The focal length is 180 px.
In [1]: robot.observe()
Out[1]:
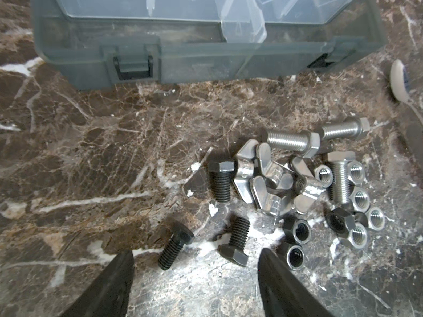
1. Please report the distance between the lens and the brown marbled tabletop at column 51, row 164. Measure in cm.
The z-distance from the camera to the brown marbled tabletop at column 51, row 164 is 12.7 cm.
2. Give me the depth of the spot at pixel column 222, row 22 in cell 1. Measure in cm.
The spot at pixel column 222, row 22 in cell 1 sits 18.3 cm from the camera.
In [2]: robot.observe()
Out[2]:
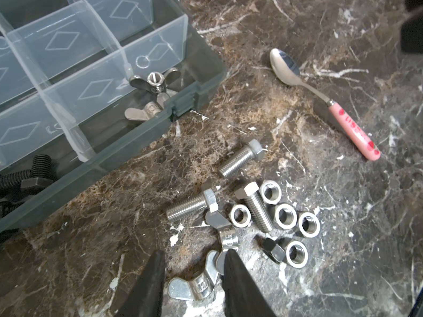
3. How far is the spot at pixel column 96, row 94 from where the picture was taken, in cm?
The spot at pixel column 96, row 94 is at a depth of 16.4 cm.
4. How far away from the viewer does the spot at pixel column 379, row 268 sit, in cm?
The distance from the camera to the spot at pixel column 379, row 268 comes out to 21.3 cm.
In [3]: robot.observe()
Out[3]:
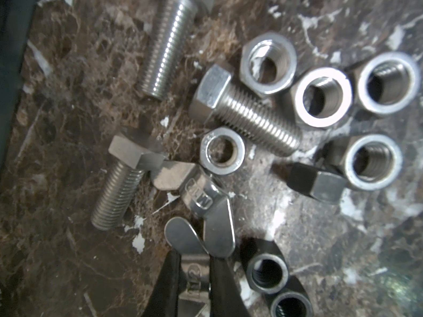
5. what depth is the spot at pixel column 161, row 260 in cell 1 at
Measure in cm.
From the lens, the spot at pixel column 161, row 260 in cell 1 is about 13.5 cm away.
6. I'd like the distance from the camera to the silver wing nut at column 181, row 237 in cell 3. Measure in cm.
The silver wing nut at column 181, row 237 in cell 3 sits 9.1 cm from the camera.
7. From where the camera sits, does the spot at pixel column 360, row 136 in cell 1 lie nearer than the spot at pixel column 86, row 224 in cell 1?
no
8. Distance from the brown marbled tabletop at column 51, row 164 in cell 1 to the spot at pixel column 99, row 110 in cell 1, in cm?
The real-world distance between the spot at pixel column 99, row 110 in cell 1 and the brown marbled tabletop at column 51, row 164 in cell 1 is approximately 5.4 cm.
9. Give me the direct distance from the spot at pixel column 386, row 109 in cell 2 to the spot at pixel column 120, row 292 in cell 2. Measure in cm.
Taking depth into account, the spot at pixel column 386, row 109 in cell 2 and the spot at pixel column 120, row 292 in cell 2 are 38.3 cm apart.
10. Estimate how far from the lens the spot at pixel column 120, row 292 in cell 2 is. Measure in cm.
Seen from the camera, the spot at pixel column 120, row 292 in cell 2 lies at a depth of 15.8 cm.
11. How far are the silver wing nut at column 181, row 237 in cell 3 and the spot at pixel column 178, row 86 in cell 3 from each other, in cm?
The distance from the silver wing nut at column 181, row 237 in cell 3 to the spot at pixel column 178, row 86 in cell 3 is 7.3 cm.
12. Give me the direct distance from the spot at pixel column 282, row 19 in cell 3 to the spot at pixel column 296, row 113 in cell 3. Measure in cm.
The direct distance between the spot at pixel column 282, row 19 in cell 3 and the spot at pixel column 296, row 113 in cell 3 works out to 4.5 cm.
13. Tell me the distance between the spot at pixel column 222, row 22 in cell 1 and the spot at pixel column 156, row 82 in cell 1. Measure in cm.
A string stretched from the spot at pixel column 222, row 22 in cell 1 to the spot at pixel column 156, row 82 in cell 1 would measure 9.0 cm.
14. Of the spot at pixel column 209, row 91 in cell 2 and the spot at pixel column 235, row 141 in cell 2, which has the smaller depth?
Of the spot at pixel column 209, row 91 in cell 2 and the spot at pixel column 235, row 141 in cell 2, the shallower in depth is the spot at pixel column 209, row 91 in cell 2.
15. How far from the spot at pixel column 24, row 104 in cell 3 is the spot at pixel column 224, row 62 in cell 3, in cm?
Measured in 3D, the distance from the spot at pixel column 224, row 62 in cell 3 to the spot at pixel column 24, row 104 in cell 3 is 11.5 cm.
